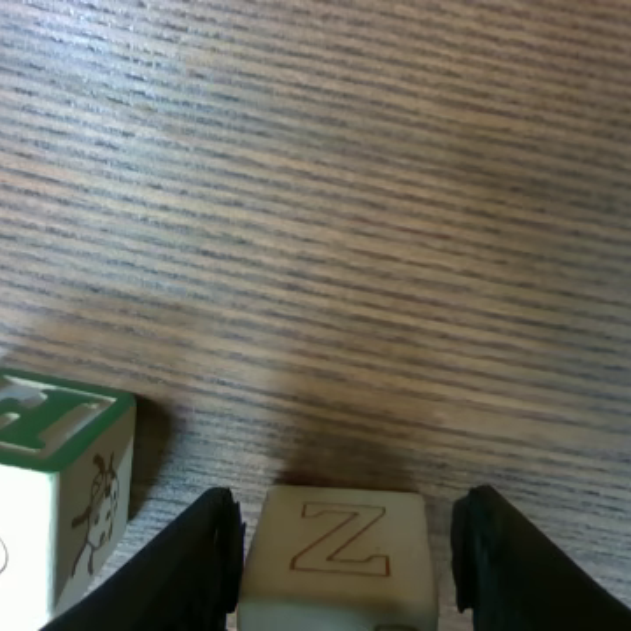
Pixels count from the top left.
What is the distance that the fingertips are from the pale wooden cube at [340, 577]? 0.012 m
